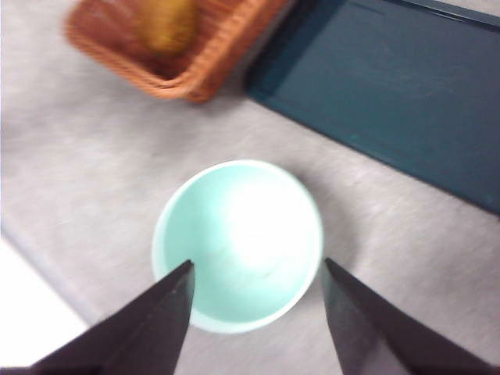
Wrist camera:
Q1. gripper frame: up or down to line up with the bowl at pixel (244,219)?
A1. The gripper should go down.

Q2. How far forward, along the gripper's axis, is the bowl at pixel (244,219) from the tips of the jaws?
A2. About 174 millimeters, forward only.

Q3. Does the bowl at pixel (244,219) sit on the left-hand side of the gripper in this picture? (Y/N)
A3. Y

